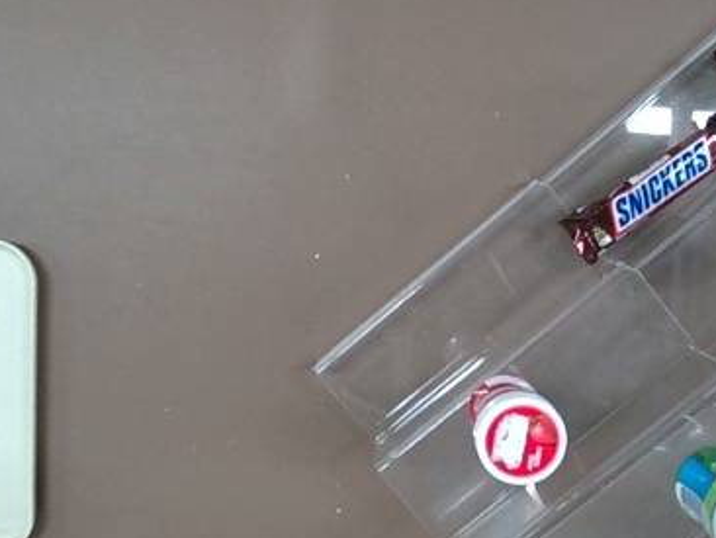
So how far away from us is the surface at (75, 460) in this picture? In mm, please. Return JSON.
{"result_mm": 636}
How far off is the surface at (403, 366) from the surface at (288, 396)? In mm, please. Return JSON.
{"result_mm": 95}
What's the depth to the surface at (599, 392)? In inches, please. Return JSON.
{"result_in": 23.3}
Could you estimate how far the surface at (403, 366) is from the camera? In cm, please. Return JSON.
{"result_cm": 60.6}
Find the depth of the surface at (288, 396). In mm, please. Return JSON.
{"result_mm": 618}
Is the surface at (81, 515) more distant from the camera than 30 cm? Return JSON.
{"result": true}
